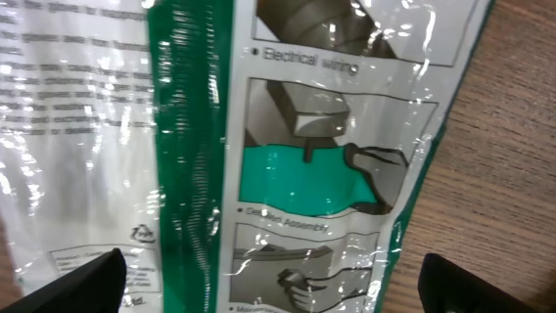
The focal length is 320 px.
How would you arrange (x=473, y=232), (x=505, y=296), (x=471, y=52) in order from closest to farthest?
(x=505, y=296), (x=471, y=52), (x=473, y=232)

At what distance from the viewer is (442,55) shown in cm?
8.8

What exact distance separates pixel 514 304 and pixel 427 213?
0.050 metres

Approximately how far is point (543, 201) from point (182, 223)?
125 mm

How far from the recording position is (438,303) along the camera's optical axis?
0.086 metres

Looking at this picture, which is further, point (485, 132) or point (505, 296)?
point (485, 132)

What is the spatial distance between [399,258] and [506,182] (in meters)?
0.045

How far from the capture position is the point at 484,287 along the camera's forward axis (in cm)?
7.2

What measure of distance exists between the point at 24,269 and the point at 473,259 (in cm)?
17.6

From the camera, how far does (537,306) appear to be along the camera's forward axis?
13.5 centimetres

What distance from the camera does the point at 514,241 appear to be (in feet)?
0.390

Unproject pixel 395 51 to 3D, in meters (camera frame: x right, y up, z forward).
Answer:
(0.032, 0.029, 0.087)

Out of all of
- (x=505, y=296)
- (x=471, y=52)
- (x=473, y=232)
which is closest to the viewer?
(x=505, y=296)

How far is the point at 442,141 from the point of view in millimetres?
100

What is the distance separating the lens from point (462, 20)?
0.084 m

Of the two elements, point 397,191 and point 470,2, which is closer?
point 470,2

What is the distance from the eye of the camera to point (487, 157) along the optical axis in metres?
0.103

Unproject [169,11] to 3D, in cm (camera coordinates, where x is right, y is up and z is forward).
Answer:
(-2.8, 3.7, 8.0)

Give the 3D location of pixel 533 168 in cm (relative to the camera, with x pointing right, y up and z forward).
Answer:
(8.4, -0.4, 10.5)

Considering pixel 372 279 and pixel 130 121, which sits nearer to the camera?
pixel 130 121

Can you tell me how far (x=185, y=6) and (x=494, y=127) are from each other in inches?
3.83

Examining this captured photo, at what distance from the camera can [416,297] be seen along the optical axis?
132 mm
